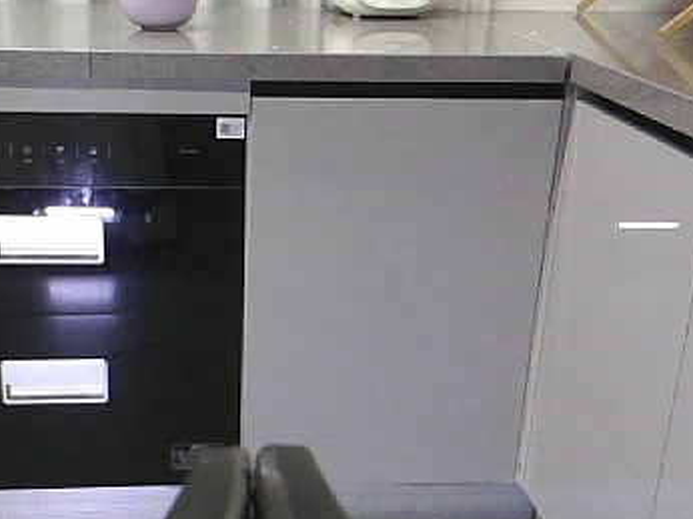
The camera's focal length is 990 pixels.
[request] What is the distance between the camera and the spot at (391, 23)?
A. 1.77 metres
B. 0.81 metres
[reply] A
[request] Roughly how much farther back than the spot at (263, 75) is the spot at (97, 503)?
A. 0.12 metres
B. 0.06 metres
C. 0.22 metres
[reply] C
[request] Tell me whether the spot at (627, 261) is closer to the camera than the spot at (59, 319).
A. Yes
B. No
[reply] A
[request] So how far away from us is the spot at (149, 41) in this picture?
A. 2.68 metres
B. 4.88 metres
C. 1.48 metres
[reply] C
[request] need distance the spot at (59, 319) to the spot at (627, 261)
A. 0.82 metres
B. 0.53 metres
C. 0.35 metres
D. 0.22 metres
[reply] A
